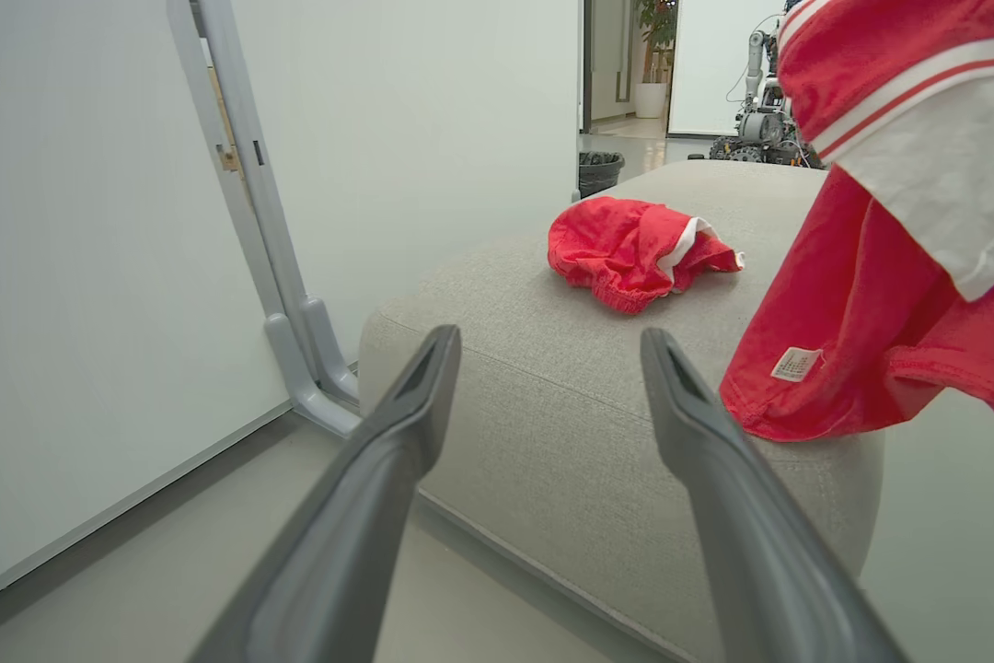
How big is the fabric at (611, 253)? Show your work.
Real size ≈ 17.0 cm
Edge pixels: (549, 242), (707, 270)
Size in pixels = sqrt((707 - 549)^2 + (270 - 242)^2) = 160 px
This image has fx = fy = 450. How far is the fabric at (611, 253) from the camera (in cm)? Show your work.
Distance = focal length * real size / size in pixels = 450 * 17.0 / 160 = 47.8 cm
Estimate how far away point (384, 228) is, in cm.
87.5
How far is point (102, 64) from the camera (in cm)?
47.9
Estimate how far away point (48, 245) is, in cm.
47.8
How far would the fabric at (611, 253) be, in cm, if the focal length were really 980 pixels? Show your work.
Distance = focal length * real size / size in pixels = 980 * 17.0 / 160 = 104.1 cm
